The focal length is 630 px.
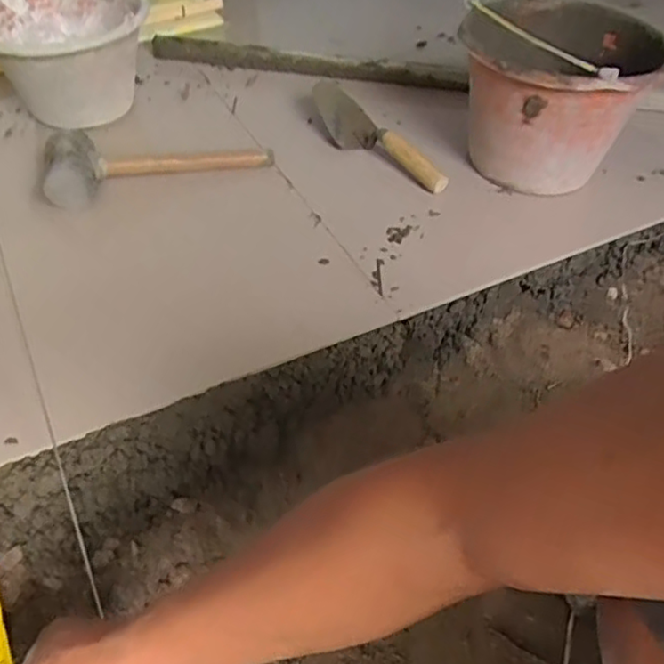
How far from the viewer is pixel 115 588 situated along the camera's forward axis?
1.820 ft

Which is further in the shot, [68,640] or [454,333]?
[454,333]

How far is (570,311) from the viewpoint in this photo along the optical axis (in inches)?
32.26

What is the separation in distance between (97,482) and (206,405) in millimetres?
127

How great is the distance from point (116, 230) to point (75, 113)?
22.2 cm

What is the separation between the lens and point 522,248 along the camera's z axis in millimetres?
989

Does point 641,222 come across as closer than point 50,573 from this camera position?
No

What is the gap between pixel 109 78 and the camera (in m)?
0.90

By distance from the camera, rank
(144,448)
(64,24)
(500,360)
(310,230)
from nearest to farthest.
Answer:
(144,448)
(500,360)
(310,230)
(64,24)

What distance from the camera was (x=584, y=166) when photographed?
2.968 feet

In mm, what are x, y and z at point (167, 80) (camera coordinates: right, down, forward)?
(-273, -418, 1050)

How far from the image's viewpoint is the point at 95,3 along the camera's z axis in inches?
38.26

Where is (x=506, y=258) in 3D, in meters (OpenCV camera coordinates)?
(0.274, -0.115, 0.991)

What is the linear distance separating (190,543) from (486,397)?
36.4cm

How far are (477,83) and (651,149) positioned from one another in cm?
34.5

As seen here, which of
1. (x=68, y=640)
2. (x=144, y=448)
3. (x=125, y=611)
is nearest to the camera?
(x=68, y=640)

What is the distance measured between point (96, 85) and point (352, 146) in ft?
1.23

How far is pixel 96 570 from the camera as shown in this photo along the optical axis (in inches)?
22.11

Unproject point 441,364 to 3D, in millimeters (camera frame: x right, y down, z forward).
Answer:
(130, 39, 756)

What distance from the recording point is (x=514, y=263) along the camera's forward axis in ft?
3.31

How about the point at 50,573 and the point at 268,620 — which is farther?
the point at 50,573

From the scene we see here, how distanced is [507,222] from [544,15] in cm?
28.2

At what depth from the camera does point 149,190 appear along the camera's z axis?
870 mm
